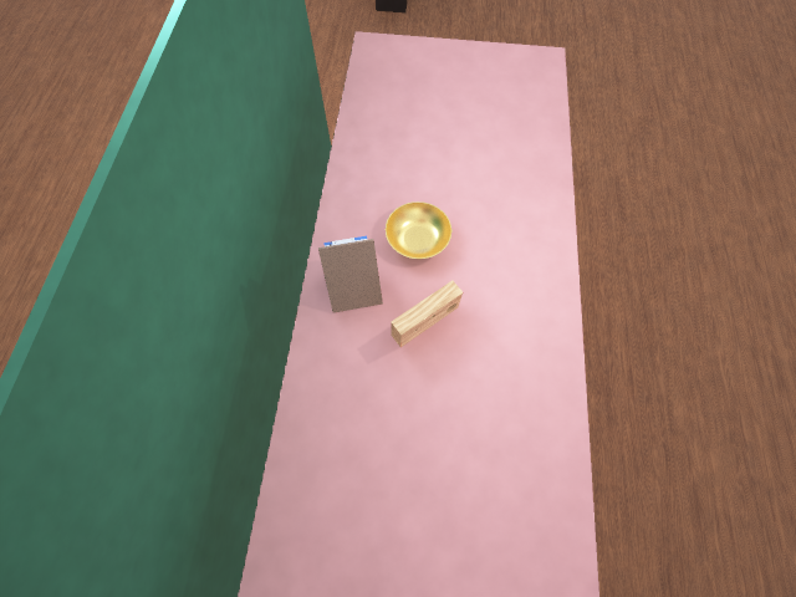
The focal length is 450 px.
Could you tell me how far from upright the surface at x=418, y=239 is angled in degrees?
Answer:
90
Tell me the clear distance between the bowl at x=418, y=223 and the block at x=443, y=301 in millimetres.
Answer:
104
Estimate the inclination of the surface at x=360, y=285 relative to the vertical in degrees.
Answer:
30
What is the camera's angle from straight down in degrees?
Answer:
23
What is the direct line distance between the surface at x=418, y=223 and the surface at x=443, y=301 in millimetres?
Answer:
304
